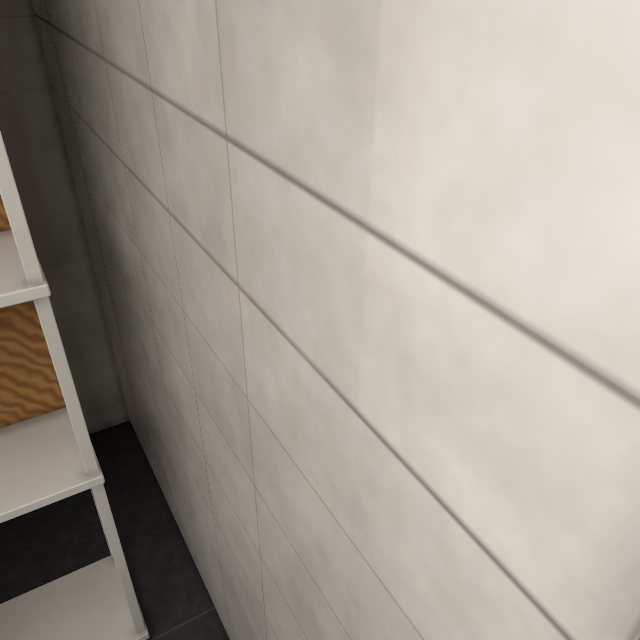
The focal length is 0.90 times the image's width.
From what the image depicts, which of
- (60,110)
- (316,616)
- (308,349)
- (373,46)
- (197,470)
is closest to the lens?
(373,46)

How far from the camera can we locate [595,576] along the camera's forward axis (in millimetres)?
391

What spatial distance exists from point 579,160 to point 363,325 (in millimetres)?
289

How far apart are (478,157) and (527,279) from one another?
0.281ft

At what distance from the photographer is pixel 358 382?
61.4cm

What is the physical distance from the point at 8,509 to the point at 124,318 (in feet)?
2.518

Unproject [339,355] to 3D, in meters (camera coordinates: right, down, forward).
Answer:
(0.021, 0.039, 0.635)

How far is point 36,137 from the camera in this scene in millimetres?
2033

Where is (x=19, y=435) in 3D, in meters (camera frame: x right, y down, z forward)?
(-0.838, 0.322, 1.617)

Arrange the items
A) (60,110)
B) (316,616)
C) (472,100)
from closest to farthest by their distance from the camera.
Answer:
(472,100)
(316,616)
(60,110)

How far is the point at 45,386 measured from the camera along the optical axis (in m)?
1.648

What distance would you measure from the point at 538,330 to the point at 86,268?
7.442 ft

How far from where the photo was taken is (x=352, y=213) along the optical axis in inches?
20.91

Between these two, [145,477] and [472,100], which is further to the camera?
[145,477]

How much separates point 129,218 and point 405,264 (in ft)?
3.695

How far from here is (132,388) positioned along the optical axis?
93.63 inches

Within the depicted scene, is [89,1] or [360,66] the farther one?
[89,1]

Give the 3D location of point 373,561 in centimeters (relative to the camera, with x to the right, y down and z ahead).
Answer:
(6.6, 29.6, 71.2)

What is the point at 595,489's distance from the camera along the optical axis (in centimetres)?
37.0

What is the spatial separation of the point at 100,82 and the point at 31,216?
1037mm

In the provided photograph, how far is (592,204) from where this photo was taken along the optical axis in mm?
315

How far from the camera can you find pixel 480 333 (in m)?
0.424

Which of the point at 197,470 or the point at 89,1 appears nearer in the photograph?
the point at 89,1
